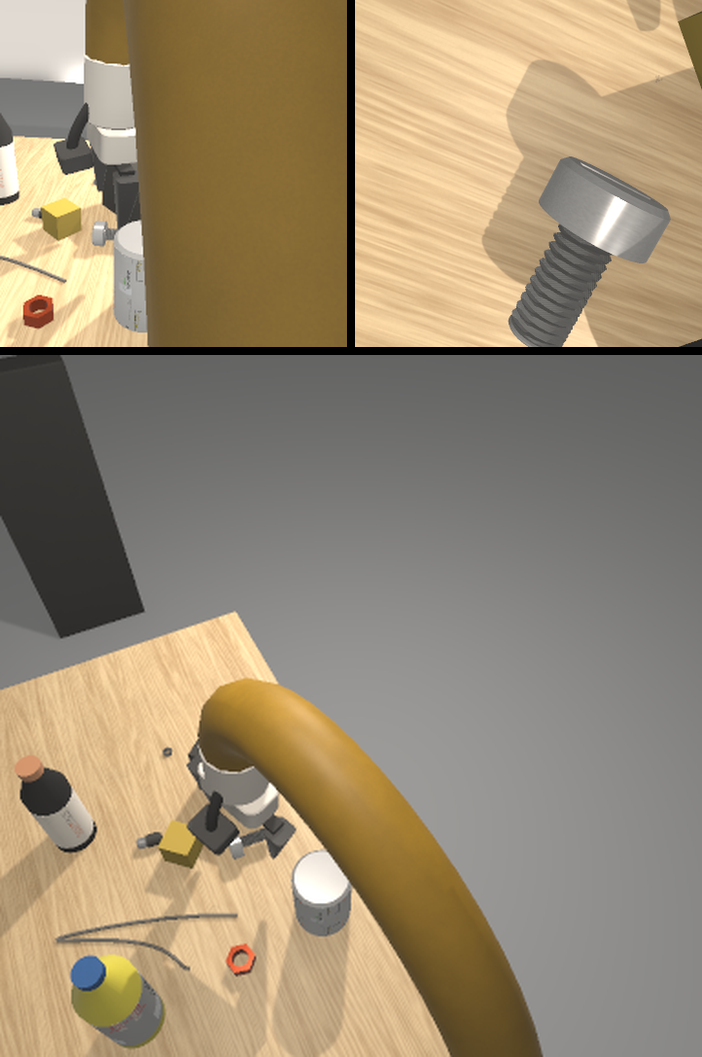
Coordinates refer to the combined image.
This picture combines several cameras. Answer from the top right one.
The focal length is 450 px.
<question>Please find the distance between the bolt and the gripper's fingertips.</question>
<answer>4.0 cm</answer>
